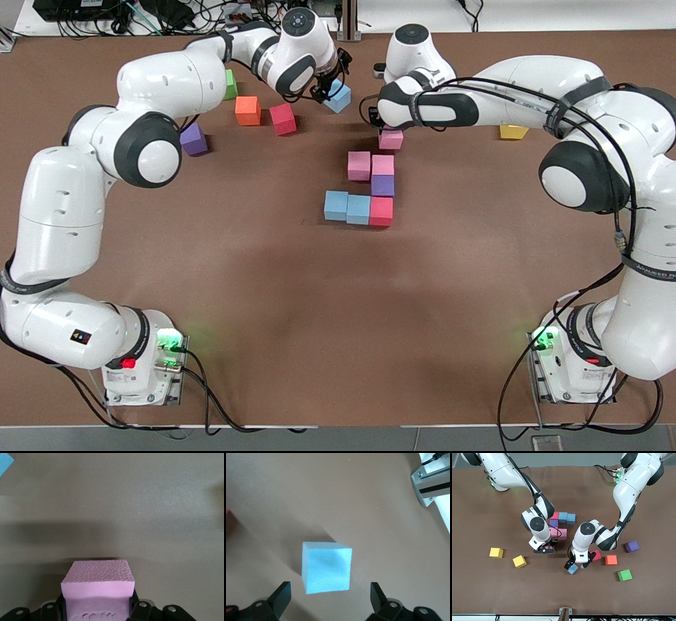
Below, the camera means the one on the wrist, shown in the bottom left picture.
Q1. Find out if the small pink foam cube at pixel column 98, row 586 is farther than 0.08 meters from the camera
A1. yes

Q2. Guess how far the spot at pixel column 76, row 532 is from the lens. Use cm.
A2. 19.8

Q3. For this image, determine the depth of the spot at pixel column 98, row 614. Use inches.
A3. 5.1

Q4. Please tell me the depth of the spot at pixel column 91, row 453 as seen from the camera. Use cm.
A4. 18.9

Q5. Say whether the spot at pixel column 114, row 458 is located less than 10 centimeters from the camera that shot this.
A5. no

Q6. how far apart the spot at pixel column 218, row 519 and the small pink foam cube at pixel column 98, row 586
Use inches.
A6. 6.9

